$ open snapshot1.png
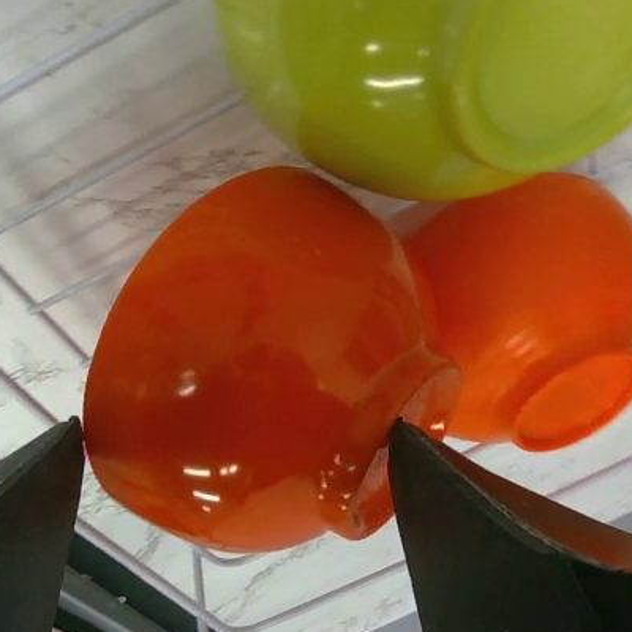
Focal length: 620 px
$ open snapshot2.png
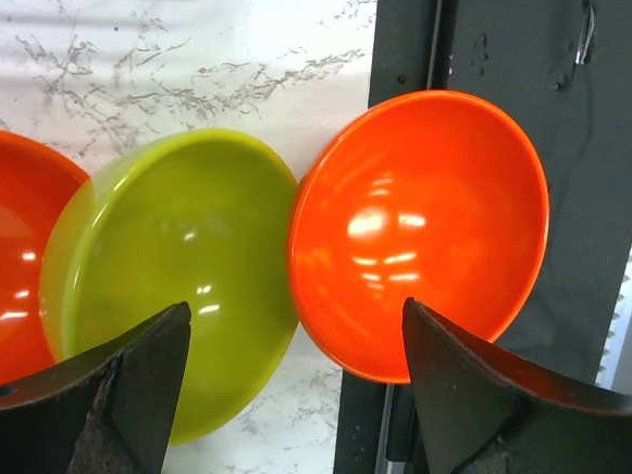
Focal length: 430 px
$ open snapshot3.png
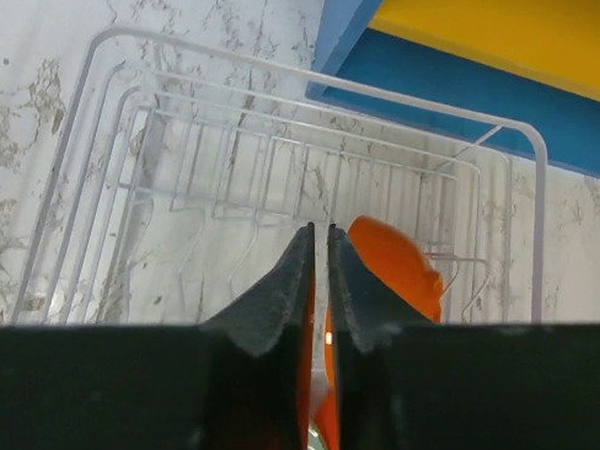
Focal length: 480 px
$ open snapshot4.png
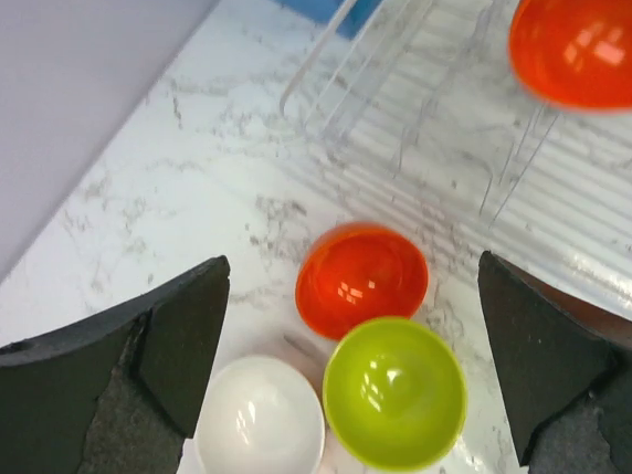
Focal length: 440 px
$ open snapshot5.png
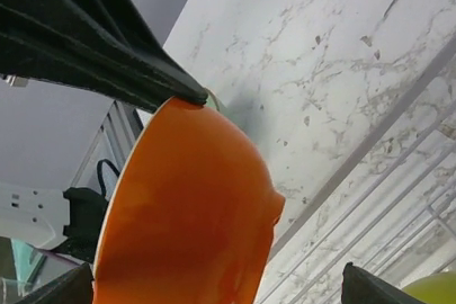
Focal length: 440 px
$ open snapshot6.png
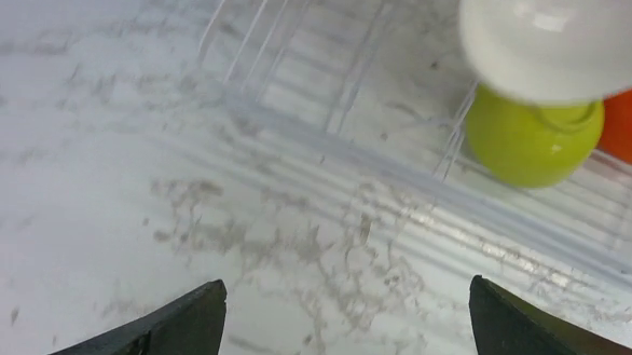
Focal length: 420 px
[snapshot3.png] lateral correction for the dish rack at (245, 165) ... Left
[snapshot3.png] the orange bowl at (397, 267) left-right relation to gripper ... Right
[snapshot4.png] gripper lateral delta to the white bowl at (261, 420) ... Left 3.4 inches
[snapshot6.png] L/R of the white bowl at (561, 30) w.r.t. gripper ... Right
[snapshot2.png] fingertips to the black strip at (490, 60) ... 5.9 inches
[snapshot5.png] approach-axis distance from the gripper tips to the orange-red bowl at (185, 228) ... 0.6 inches
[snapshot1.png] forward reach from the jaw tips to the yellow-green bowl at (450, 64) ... 1.0 inches
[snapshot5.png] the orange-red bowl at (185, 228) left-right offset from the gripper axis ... Left 0.4 inches
